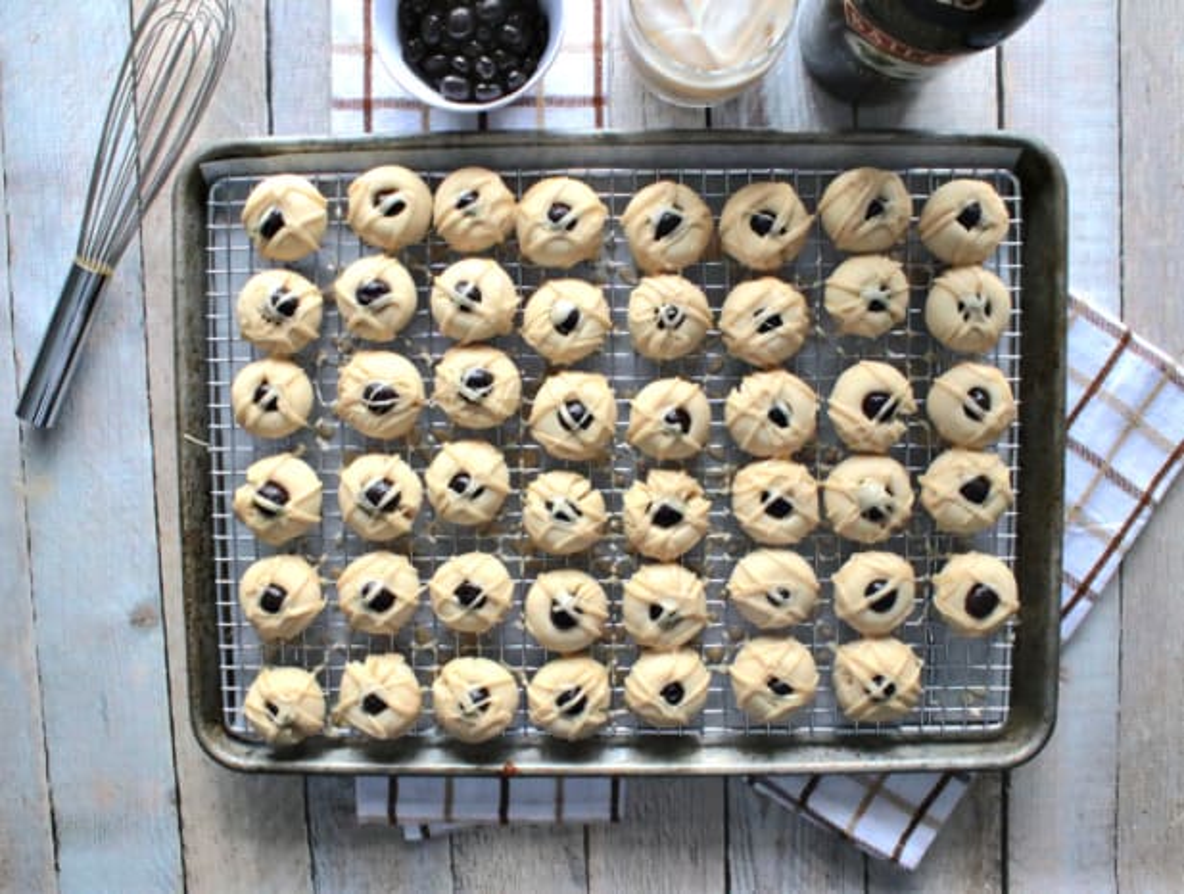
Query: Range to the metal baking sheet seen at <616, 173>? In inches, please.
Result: About 35.4 inches.
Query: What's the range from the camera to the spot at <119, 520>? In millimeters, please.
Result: Roughly 939 millimeters from the viewpoint.
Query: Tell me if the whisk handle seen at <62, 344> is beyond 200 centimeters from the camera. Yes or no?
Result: no
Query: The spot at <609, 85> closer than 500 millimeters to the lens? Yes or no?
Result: no
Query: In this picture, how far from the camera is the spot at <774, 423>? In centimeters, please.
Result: Close to 87.8 centimeters.
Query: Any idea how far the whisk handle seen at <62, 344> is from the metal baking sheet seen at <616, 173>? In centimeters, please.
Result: About 31.2 centimeters apart.
